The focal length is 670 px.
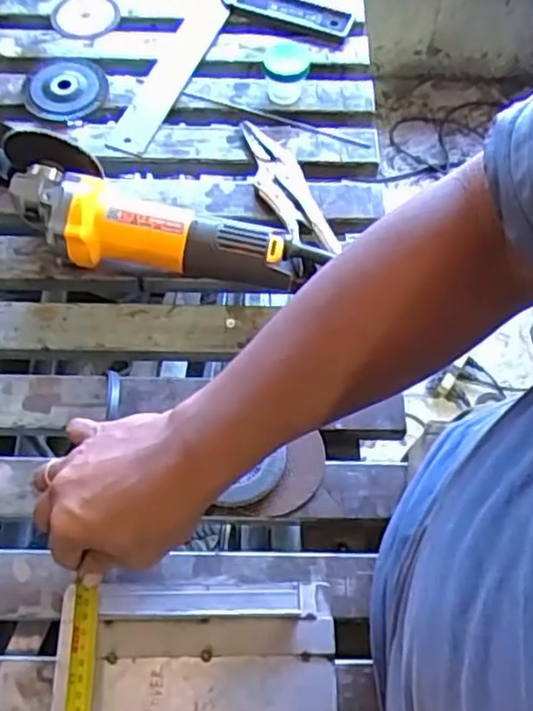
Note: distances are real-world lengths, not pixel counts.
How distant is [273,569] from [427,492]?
0.137 meters

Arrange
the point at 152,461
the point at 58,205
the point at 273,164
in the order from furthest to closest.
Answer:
1. the point at 273,164
2. the point at 58,205
3. the point at 152,461

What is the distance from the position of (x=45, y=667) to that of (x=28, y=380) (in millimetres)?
232

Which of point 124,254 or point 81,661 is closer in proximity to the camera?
point 81,661

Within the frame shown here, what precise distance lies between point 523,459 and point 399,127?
1.719 metres

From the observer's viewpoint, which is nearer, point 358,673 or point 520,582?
point 520,582

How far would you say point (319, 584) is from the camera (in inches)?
20.56

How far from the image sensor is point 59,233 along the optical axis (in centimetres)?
58.8

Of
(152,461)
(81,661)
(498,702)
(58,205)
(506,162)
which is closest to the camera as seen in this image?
(498,702)

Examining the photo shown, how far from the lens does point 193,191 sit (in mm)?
699

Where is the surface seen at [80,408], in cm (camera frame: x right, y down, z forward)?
(-16.1, 4.5, 58.0)

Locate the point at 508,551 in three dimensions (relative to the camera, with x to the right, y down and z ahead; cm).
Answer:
(10.4, 8.4, 29.1)

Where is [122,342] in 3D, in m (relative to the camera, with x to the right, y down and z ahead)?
(-0.131, -0.012, 0.612)

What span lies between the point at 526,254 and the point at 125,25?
641 millimetres

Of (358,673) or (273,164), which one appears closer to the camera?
(358,673)

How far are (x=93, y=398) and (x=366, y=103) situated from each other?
0.453 meters

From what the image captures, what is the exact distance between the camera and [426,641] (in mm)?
315

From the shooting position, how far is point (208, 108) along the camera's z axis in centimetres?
75.0

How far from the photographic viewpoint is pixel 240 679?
1.599 feet

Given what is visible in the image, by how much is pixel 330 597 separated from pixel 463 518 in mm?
224

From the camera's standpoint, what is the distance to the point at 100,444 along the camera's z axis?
1.473 feet

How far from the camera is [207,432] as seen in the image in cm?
41.3

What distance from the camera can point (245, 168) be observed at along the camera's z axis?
0.719 meters
